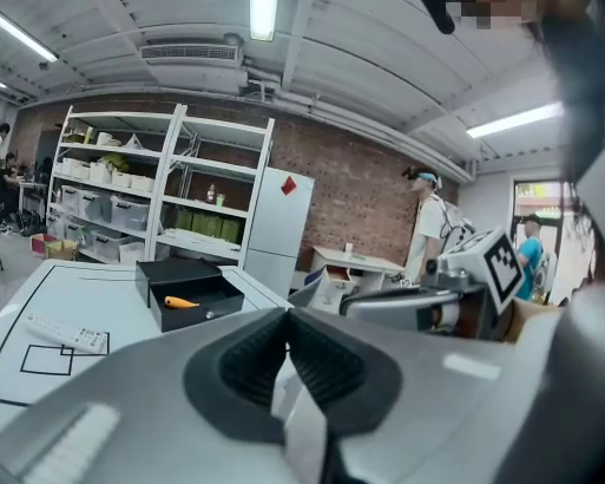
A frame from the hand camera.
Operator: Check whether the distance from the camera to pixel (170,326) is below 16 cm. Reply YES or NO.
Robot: NO.
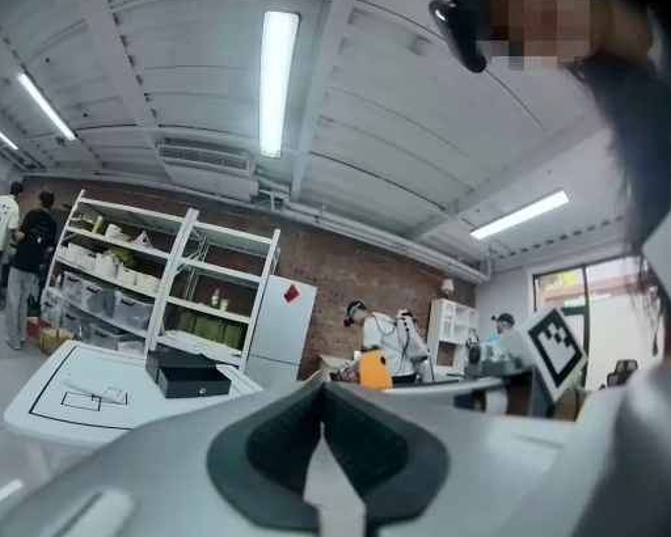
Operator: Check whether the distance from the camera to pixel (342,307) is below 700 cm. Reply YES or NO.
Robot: YES.
